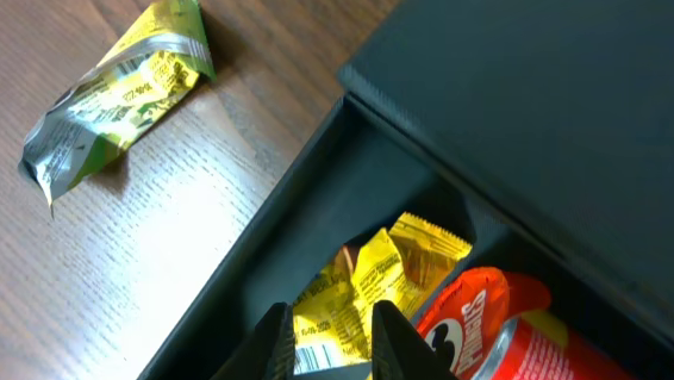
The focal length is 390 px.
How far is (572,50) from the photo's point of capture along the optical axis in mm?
118

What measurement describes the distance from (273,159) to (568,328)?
0.145 meters

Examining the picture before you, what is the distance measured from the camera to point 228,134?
0.195 m

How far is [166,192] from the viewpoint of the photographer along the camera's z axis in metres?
0.203

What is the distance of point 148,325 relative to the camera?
0.708 feet

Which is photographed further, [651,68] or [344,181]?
[344,181]

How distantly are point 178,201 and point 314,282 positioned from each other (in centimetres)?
8.6

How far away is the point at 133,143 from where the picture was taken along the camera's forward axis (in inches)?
7.95

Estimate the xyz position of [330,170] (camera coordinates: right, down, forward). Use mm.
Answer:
(-3, -9, 186)

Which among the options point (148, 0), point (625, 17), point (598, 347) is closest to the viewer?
point (625, 17)

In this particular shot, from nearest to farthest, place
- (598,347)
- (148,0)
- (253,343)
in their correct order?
1. (253,343)
2. (598,347)
3. (148,0)

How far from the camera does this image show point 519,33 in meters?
0.116

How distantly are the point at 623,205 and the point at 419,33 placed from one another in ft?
0.244

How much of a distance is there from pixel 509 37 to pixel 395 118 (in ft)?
0.148

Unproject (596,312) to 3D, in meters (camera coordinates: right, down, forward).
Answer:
(0.102, 0.048, 0.154)

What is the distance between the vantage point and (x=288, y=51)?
0.186 meters

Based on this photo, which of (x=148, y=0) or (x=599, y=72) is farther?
(x=148, y=0)

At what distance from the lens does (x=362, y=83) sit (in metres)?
0.105

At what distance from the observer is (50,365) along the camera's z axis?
228mm

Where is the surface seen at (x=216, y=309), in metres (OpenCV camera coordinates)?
(-0.063, 0.062, 0.199)

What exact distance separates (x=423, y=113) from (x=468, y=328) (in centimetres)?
9.5

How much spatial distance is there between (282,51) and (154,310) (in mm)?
157
